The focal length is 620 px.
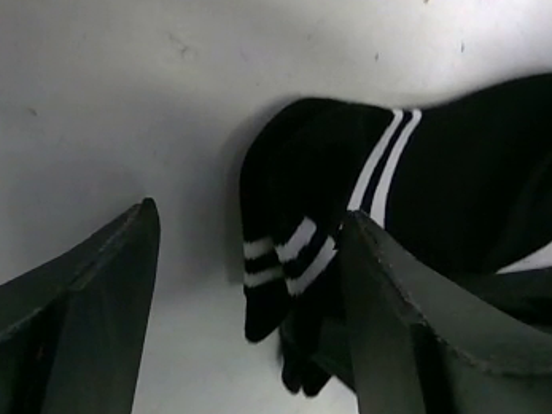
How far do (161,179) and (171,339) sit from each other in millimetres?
50

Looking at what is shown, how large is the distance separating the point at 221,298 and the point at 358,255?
70mm

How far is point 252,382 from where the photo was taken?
0.669 ft

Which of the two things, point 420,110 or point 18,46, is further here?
point 420,110

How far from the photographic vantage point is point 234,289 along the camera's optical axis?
0.182 m

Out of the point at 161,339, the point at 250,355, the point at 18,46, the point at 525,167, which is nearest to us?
the point at 18,46

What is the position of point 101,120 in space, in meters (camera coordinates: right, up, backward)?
(-0.039, 0.019, -0.136)

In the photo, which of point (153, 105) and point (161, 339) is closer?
point (153, 105)

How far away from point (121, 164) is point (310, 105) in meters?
0.053

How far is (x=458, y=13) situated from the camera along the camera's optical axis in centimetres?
18.3

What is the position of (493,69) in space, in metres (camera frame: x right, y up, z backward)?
(0.072, 0.046, -0.203)

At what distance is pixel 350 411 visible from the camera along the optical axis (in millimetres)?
244

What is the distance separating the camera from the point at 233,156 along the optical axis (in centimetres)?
16.0

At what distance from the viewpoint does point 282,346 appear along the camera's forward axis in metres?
0.203

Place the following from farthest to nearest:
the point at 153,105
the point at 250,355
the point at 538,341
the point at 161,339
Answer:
the point at 250,355 → the point at 161,339 → the point at 153,105 → the point at 538,341

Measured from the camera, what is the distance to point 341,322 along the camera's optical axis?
172 mm

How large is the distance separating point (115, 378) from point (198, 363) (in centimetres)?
7.6

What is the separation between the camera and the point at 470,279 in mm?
177

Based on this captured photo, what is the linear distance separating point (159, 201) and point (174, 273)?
2.3 centimetres

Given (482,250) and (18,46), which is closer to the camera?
(18,46)

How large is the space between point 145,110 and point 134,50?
1.5 cm

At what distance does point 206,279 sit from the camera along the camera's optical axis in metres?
0.174

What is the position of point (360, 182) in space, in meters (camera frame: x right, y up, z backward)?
(0.025, 0.007, -0.184)
